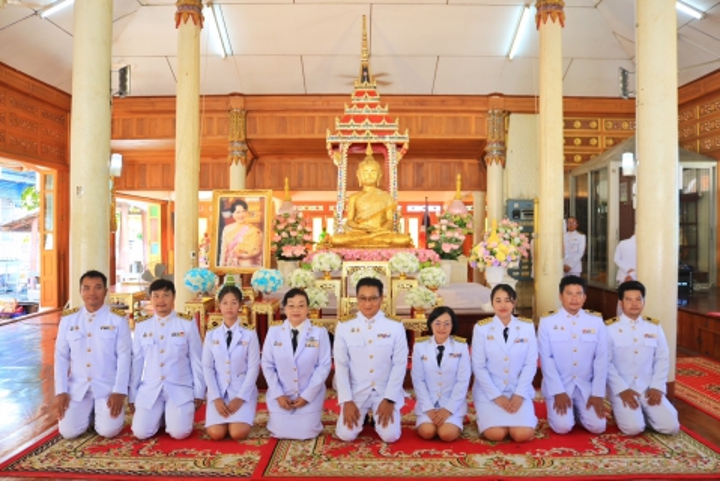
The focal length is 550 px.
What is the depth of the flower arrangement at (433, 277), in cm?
494.1
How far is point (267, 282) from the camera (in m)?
4.805
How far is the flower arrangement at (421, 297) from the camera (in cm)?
474.6
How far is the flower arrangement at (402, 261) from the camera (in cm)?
500.4
